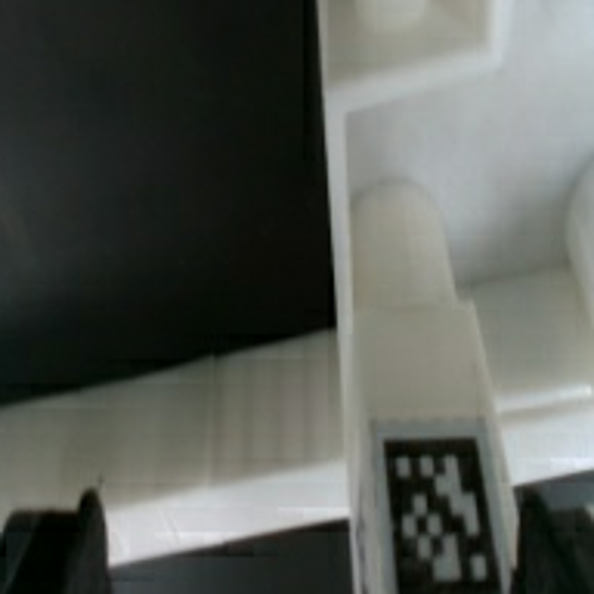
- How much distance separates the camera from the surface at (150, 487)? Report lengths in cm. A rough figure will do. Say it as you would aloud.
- seventeen centimetres
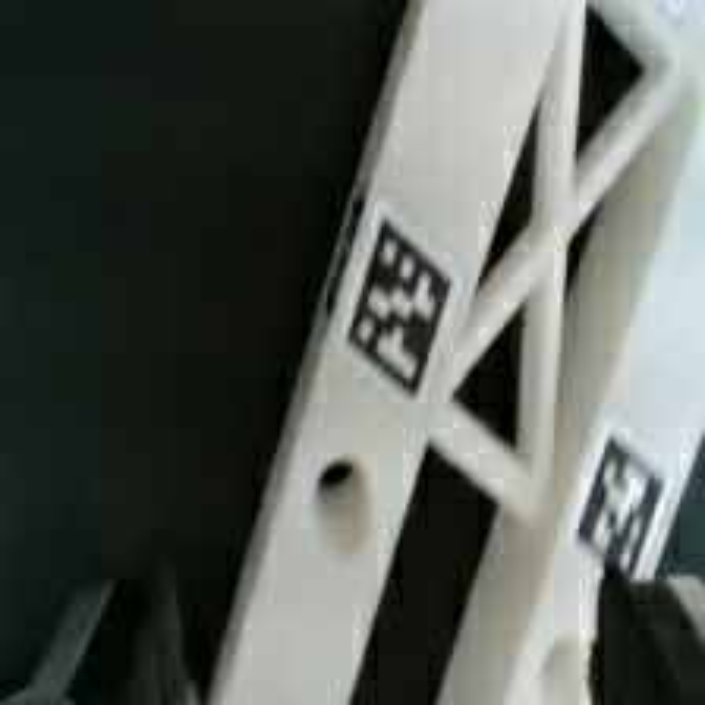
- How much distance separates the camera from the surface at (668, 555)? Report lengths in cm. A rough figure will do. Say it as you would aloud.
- seventeen centimetres
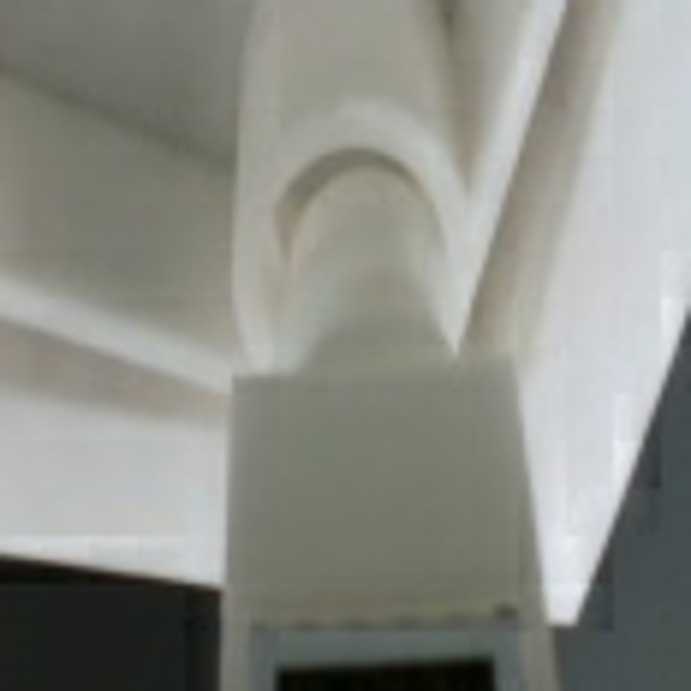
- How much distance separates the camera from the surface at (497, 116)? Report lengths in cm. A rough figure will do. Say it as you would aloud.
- twelve centimetres
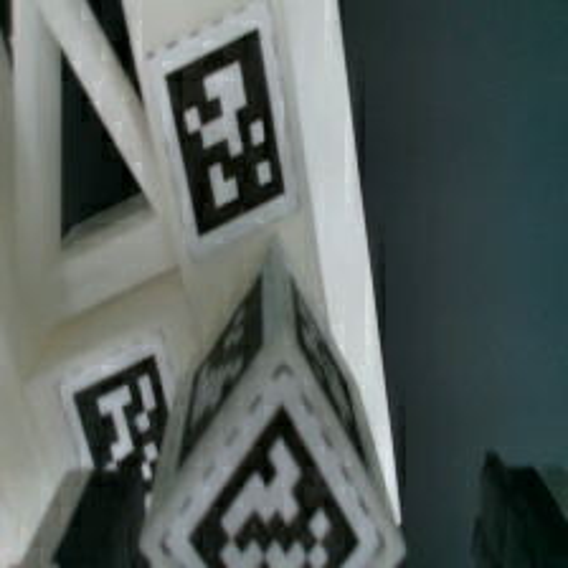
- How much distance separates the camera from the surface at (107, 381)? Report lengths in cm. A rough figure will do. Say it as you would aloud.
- ten centimetres
